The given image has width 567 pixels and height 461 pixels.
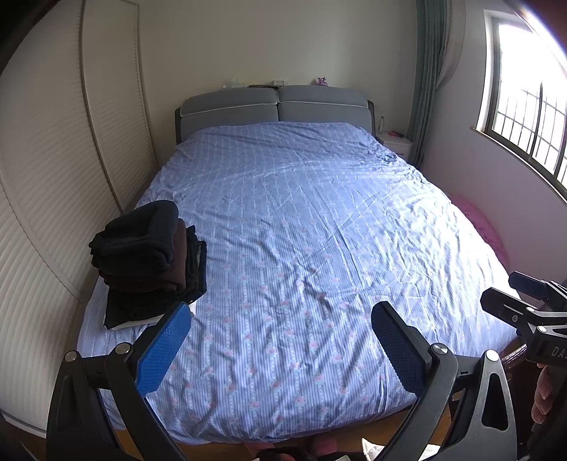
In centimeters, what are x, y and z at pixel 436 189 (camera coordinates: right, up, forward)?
(94.0, 30.8, 103.1)

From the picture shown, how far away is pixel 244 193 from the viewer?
3.032 feet

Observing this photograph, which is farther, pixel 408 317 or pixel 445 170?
pixel 445 170

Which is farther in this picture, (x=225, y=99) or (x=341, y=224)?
(x=225, y=99)

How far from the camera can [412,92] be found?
171.6 cm

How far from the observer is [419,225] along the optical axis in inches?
30.24

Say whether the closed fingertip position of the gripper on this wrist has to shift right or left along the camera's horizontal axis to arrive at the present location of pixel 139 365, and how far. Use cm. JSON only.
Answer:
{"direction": "left", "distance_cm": 5.4}

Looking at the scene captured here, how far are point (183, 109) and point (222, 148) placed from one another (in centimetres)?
81.8

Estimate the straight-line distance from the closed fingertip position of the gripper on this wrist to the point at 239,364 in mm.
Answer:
405

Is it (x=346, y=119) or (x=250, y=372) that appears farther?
(x=346, y=119)

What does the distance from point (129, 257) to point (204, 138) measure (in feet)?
4.543

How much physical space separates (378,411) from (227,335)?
43.1 cm

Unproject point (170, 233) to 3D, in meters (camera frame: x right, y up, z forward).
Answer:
(-0.244, 0.017, 0.441)

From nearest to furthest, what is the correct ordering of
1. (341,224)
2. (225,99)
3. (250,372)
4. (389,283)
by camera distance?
(250,372)
(389,283)
(341,224)
(225,99)

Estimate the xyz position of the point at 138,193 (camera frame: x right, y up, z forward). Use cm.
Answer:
(-137.0, 45.3, 173.7)

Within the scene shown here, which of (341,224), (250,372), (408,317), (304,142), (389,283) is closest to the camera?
(250,372)

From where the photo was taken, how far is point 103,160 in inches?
45.71

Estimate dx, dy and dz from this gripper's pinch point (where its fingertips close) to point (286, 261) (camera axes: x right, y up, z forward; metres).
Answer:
(0.020, -0.028, 0.517)

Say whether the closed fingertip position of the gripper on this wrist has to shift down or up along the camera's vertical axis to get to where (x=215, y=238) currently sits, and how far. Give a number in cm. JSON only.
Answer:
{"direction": "up", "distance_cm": 4.4}

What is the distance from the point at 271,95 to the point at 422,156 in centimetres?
172.2

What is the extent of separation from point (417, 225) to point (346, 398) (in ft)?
2.321

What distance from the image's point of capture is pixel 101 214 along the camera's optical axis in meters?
1.203

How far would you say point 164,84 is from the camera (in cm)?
153.5

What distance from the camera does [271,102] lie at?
1.649m

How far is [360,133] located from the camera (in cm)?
158.0

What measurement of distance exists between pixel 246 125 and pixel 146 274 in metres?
1.567

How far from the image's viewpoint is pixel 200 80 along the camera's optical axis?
1593 millimetres
